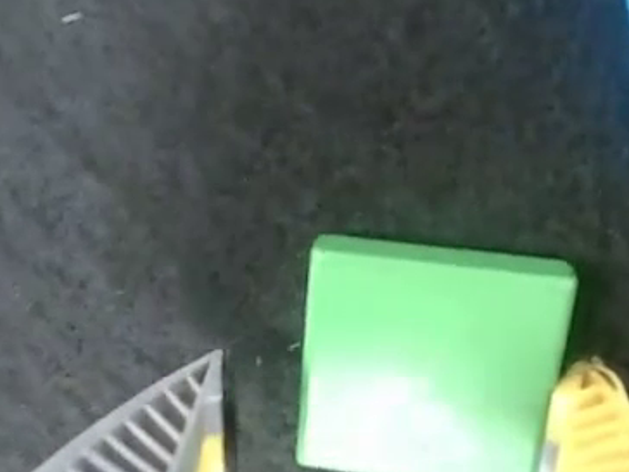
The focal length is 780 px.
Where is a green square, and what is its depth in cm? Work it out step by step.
Position in the image: (434, 344)
Edge pixels: (303, 345), (555, 381)
Size in the image = sqrt((555 - 303)^2 + (381 - 345)^2) = 255 px
Real size: about 3.5 cm
Depth = focal length * real size / size in the image = 780 * 3.5 / 255 = 10.7 cm
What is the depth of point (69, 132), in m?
0.118
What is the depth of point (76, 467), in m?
0.098
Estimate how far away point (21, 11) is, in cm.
11.4
